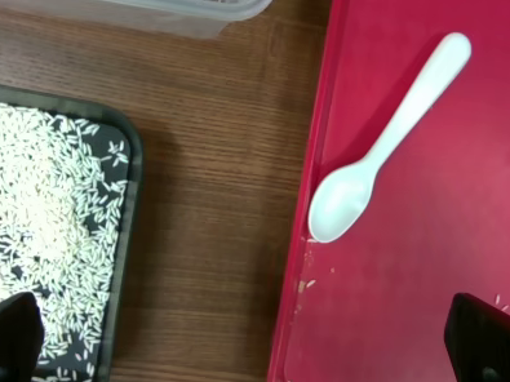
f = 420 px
Measured against the claw, the spoon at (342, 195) lies right.
The arm's lateral step to align the jaws with the red tray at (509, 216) is 18 centimetres to the right.
